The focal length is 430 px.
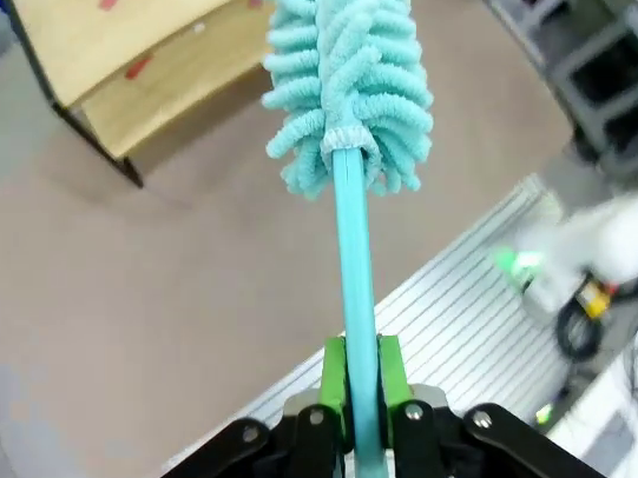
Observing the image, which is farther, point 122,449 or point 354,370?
point 122,449

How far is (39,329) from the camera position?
0.625 meters

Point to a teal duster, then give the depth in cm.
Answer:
(349, 79), 12.7 cm

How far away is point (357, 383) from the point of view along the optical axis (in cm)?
12.7

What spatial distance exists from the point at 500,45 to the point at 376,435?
3.072ft

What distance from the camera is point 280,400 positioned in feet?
2.662

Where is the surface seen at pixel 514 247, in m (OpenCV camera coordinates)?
(0.450, 0.020, 0.919)

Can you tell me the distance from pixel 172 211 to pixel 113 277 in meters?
0.150

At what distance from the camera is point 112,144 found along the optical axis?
1.714 feet

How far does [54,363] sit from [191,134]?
46.6 centimetres

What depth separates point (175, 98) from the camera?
0.541 meters

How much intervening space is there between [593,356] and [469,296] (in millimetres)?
413

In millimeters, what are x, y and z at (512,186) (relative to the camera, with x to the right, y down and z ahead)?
(384, -105, 792)

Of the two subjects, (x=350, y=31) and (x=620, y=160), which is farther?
(x=620, y=160)

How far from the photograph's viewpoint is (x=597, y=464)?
78.7cm

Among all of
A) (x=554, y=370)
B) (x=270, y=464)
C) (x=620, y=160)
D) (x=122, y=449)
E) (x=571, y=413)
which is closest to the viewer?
(x=270, y=464)

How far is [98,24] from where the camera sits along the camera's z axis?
356 millimetres

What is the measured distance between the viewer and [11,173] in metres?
0.641
